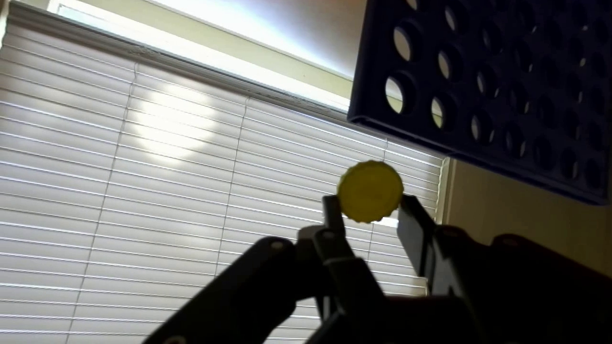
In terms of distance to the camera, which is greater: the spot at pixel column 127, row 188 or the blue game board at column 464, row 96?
The spot at pixel column 127, row 188

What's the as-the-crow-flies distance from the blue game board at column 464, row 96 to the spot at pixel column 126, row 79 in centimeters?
54 cm

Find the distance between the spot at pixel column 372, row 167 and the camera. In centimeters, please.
16 cm

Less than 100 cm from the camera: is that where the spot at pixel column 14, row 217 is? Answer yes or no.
Yes

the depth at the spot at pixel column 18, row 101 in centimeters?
51 cm

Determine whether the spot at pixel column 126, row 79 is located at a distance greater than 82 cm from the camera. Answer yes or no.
No

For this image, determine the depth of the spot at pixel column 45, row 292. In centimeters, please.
51 cm

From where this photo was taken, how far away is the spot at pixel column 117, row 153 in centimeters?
56 cm

